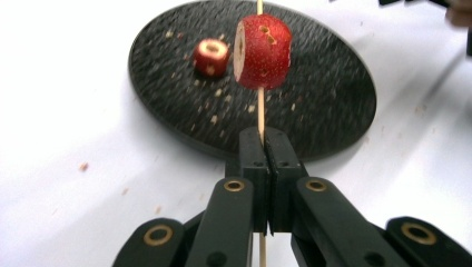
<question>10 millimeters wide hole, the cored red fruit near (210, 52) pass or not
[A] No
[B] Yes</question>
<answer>A</answer>
